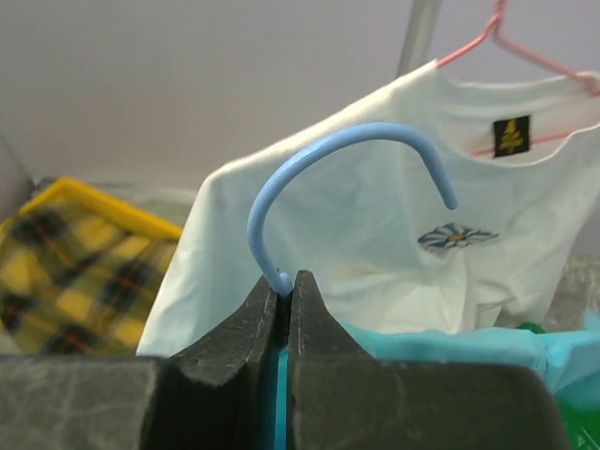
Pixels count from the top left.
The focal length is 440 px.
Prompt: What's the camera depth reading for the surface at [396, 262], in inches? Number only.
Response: 18.2

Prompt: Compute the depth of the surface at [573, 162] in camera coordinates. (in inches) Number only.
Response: 16.6

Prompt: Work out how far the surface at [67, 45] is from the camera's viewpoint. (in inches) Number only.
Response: 24.8

